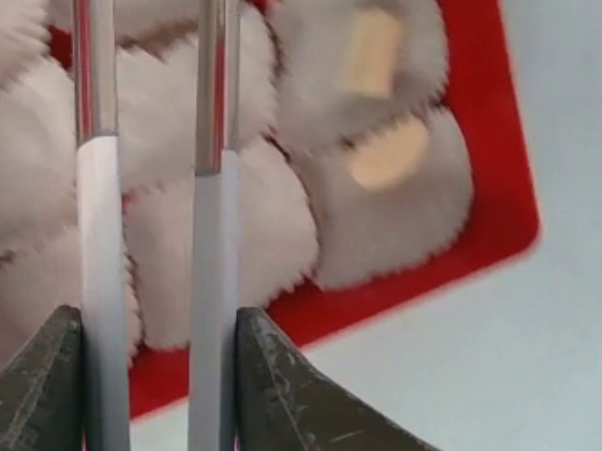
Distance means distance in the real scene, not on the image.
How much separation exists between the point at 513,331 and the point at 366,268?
114 mm

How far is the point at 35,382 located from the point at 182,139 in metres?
0.231

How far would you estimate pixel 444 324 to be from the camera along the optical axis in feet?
1.388

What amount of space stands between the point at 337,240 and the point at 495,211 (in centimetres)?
7.2

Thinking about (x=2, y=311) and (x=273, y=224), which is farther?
(x=273, y=224)

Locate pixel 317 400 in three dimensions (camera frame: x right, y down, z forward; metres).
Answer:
(0.002, 0.021, 0.097)

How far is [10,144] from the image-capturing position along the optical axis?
303 millimetres

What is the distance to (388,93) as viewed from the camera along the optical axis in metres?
0.358

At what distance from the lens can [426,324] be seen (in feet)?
1.372

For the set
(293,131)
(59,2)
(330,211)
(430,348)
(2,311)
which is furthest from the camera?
(430,348)

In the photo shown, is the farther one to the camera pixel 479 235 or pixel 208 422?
pixel 479 235

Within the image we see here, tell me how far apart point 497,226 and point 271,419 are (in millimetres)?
294

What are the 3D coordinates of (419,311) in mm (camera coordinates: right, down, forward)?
(58, 44, 415)

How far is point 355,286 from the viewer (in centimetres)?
36.7

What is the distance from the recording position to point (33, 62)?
0.289 m

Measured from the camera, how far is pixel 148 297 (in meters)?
0.334

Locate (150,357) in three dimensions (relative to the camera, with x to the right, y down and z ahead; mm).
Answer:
(-67, 58, 341)

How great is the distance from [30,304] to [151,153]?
0.274 feet

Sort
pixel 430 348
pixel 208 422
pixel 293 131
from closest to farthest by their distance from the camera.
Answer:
pixel 208 422
pixel 293 131
pixel 430 348

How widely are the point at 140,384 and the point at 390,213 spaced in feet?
0.461

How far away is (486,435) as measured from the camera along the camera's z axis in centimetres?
45.0

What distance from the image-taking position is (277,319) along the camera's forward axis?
1.129 feet

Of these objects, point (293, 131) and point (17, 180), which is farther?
point (293, 131)
